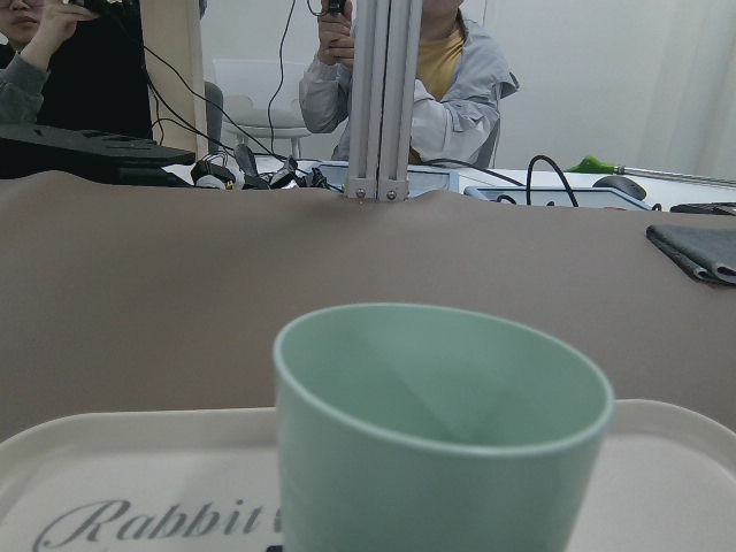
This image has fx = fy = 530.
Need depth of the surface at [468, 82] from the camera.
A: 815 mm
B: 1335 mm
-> B: 1335 mm
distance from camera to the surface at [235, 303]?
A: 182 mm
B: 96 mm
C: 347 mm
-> C: 347 mm
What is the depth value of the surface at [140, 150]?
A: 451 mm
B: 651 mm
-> B: 651 mm
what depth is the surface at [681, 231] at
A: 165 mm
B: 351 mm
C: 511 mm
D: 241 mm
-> C: 511 mm
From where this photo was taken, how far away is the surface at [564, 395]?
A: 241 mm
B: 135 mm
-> B: 135 mm
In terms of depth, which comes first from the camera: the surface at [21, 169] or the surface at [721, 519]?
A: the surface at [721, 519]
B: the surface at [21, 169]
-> A: the surface at [721, 519]
